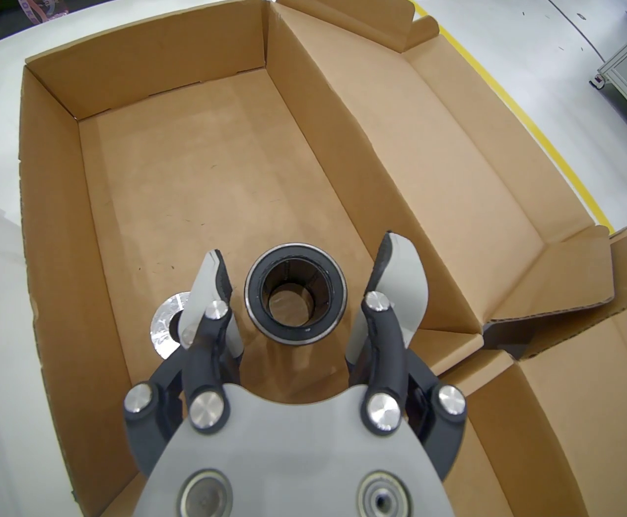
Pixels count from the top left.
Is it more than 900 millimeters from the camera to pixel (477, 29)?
Yes
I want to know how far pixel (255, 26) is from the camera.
201 millimeters
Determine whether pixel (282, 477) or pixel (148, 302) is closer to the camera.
Pixel (282, 477)
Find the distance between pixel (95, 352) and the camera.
134 millimeters
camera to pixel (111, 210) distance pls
184 millimeters
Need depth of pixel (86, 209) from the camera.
175 millimeters
